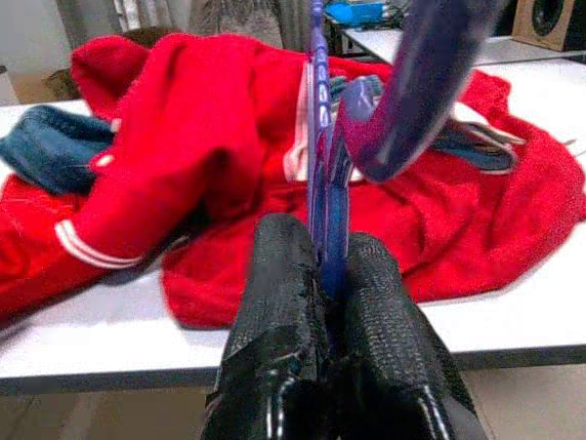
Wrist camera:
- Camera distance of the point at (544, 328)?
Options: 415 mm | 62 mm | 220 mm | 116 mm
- 220 mm
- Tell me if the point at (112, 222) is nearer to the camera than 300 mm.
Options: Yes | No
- Yes
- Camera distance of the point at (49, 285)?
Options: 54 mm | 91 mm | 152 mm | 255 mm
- 255 mm
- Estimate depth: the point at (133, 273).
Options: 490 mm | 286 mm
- 286 mm
